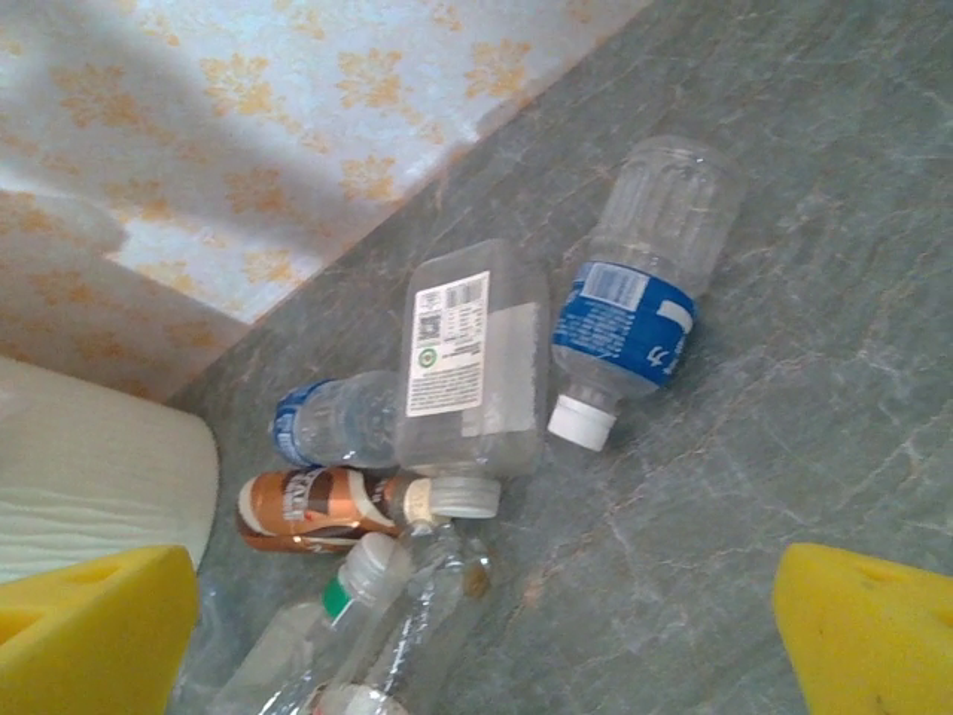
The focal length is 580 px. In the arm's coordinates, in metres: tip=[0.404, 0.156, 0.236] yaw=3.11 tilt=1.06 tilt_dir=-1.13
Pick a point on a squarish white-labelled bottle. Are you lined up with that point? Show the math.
Squarish white-labelled bottle: pixel (469, 365)
Going straight down, the gripper lands at: (806, 599)
Gap right in the picture ≈ -0.139 m
Gap up in the picture ≈ 0.128 m
Picture right, in the arm's axes = (cos(yaw), sin(yaw)) = (cos(3.11), sin(3.11)) = (-1.000, 0.032)
Picture up, in the arm's axes = (-sin(yaw), cos(yaw)) = (-0.032, -1.000)
Move = gap right × picture right + gap up × picture up = -0.139 × (-1.000, 0.032) + 0.128 × (-0.032, -1.000) = (0.135, -0.132) m
Target = tip + move = (0.404, 0.156) + (0.135, -0.132) = (0.539, 0.024) m
Length of the move = √(0.135² + (-0.132)²) = 0.189 m
Lined up (within 0.02 m)? 0.189 ≥ 0.02, so no
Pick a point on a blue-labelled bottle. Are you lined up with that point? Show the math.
Blue-labelled bottle: pixel (641, 285)
Going straight down, the gripper lands at: (806, 599)
Gap right in the picture ≈ -0.028 m
Gap up in the picture ≈ 0.137 m
Picture right, in the arm's axes = (cos(yaw), sin(yaw)) = (cos(3.11), sin(3.11)) = (-1.000, 0.032)
Picture up, in the arm's axes = (-sin(yaw), cos(yaw)) = (-0.032, -1.000)
Move = gap right × picture right + gap up × picture up = -0.028 × (-1.000, 0.032) + 0.137 × (-0.032, -1.000) = (0.024, -0.138) m
Target = tip + move = (0.404, 0.156) + (0.024, -0.138) = (0.428, 0.018) m
Length of the move = √(0.024² + (-0.138)²) = 0.140 m
Lined up (within 0.02 m)? 0.140 ≥ 0.02, so no
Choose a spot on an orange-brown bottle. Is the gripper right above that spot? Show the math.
Orange-brown bottle: pixel (317, 504)
Going straight down, the gripper lands at: (806, 599)
Gap right in the picture ≈ -0.266 m
Gap up in the picture ≈ 0.063 m
Picture right, in the arm's axes = (cos(yaw), sin(yaw)) = (cos(3.11), sin(3.11)) = (-1.000, 0.032)
Picture up, in the arm's axes = (-sin(yaw), cos(yaw)) = (-0.032, -1.000)
Move = gap right × picture right + gap up × picture up = -0.266 × (-1.000, 0.032) + 0.063 × (-0.032, -1.000) = (0.264, -0.072) m
Target = tip + move = (0.404, 0.156) + (0.264, -0.072) = (0.668, 0.084) m
Length of the move = √(0.264² + (-0.072)²) = 0.274 m
Lined up (within 0.02 m)? 0.274 ≥ 0.02, so no
